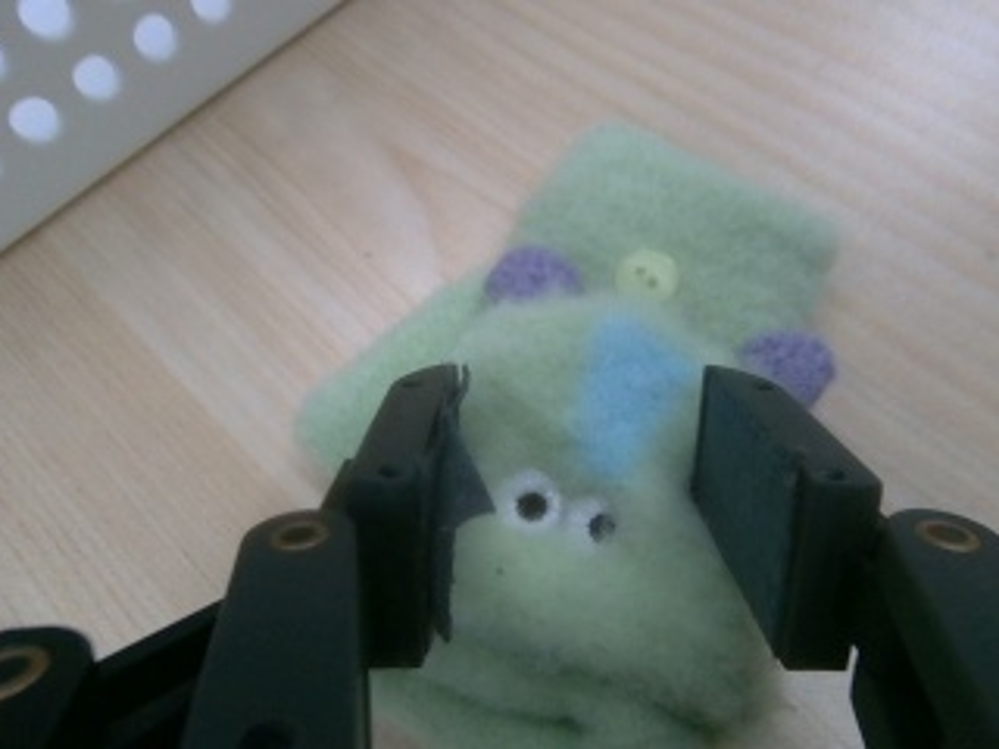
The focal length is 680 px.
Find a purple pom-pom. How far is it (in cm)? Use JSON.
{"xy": [535, 273], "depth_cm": 11.7}
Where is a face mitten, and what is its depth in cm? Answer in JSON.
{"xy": [654, 279], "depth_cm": 12.6}
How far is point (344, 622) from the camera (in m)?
0.055
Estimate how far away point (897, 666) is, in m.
0.061
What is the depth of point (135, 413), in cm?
13.8
